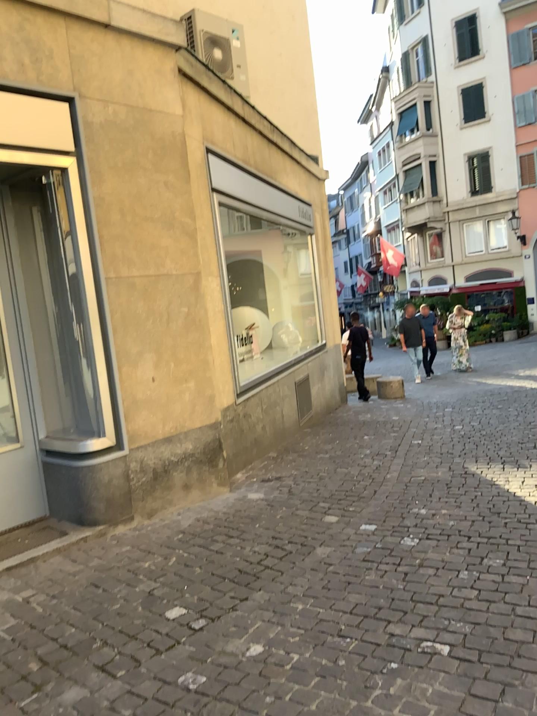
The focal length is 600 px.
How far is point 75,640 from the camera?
2625mm

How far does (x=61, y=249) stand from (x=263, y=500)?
2.35 metres

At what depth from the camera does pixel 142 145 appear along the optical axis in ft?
14.1

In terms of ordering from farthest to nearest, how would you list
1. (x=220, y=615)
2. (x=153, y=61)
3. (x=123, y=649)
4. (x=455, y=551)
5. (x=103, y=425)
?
(x=153, y=61) > (x=103, y=425) > (x=455, y=551) > (x=220, y=615) > (x=123, y=649)

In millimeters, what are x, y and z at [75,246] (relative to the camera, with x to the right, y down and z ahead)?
(-1300, -705, 4051)

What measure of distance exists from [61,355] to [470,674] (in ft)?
10.9

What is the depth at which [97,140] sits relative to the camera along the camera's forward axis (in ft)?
13.1

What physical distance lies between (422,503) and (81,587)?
2.33 m

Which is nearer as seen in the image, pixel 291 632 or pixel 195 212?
pixel 291 632

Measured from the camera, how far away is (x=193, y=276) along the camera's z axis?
15.2ft

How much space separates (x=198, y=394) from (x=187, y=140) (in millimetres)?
1994

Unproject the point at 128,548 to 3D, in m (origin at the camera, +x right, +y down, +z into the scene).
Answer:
(-0.85, 1.22, 3.67)

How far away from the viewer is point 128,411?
4156 millimetres

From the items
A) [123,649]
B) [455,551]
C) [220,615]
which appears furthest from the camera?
[455,551]

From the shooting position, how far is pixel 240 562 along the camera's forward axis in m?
3.38

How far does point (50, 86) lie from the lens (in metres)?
3.75

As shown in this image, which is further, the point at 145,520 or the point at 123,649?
the point at 145,520

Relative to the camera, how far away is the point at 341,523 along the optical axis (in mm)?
3930

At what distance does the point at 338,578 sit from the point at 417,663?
32.9 inches

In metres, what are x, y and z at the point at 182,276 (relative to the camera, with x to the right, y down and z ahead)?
(-0.65, -0.56, 4.55)

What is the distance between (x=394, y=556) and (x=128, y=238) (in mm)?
2693

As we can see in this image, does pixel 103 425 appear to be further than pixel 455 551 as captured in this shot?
Yes

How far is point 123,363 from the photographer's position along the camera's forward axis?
4.12m
